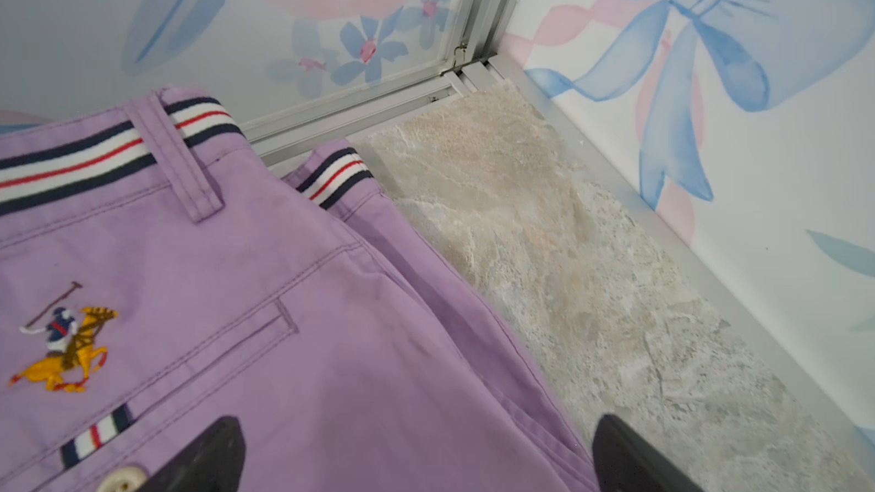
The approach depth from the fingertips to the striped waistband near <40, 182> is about 6 centimetres.
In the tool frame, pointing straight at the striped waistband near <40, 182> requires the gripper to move up.
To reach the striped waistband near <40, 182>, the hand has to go left.
